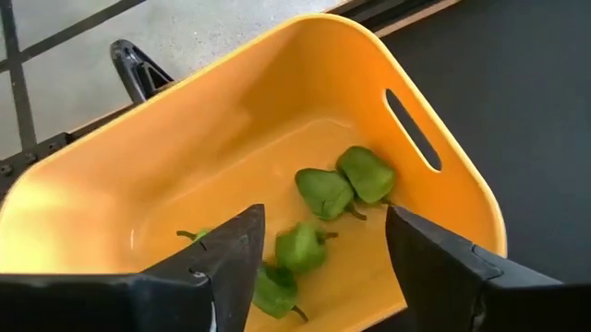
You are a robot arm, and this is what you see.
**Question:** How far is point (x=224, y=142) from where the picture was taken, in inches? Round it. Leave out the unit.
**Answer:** 8

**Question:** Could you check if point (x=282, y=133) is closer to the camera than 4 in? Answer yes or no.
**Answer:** no

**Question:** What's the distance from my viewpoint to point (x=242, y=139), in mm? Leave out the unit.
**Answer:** 207

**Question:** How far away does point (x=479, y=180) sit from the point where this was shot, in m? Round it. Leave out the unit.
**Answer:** 0.11

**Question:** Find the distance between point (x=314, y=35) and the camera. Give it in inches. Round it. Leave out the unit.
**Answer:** 6

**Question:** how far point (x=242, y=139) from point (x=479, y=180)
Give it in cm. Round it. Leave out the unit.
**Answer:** 15

